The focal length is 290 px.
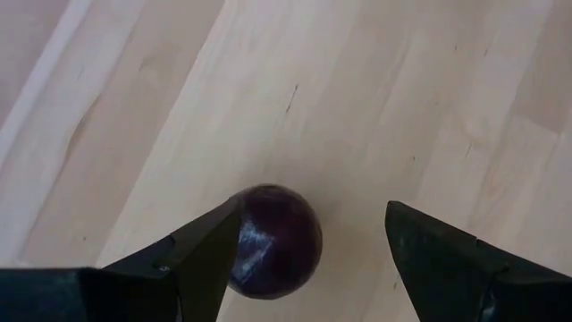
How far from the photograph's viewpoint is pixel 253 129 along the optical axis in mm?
209

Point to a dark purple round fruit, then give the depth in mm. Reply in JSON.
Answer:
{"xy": [273, 240], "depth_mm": 157}

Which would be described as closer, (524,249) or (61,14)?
(61,14)

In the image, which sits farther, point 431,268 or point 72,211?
point 72,211

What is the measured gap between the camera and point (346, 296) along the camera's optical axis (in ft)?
0.691

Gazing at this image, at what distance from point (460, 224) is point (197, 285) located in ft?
0.707

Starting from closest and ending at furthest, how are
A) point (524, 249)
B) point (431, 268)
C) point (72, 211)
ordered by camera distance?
point (431, 268), point (72, 211), point (524, 249)

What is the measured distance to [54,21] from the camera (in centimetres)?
20.0

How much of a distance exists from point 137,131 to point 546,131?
0.313m

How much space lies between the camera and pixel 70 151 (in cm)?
19.8

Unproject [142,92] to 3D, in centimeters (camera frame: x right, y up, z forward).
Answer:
(-10.3, 5.1, 20.3)

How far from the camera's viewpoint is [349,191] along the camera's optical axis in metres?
0.213

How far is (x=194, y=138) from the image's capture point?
205 mm

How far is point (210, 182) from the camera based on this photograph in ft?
0.673

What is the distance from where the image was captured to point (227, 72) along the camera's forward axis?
209mm

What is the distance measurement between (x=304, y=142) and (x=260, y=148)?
0.105ft

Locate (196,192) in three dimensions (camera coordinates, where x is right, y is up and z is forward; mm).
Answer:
(-65, -20, 204)

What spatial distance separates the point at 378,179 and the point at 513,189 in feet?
0.361
